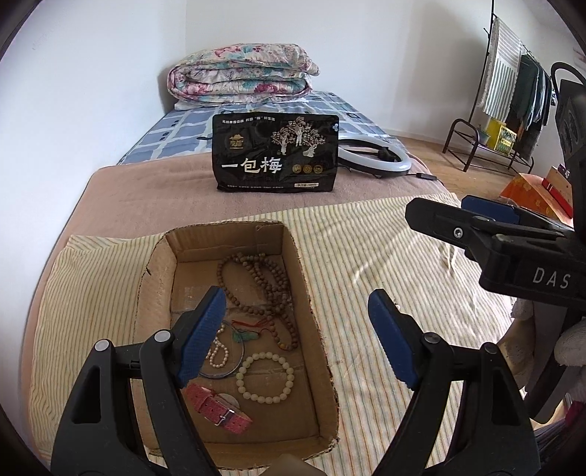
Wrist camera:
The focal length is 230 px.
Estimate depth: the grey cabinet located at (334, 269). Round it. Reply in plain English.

I don't see any grey cabinet in this image.

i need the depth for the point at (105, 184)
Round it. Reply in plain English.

I'd estimate 42cm.

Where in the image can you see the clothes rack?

(473, 140)

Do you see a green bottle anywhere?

no

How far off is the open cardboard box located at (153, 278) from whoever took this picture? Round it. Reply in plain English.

23cm.

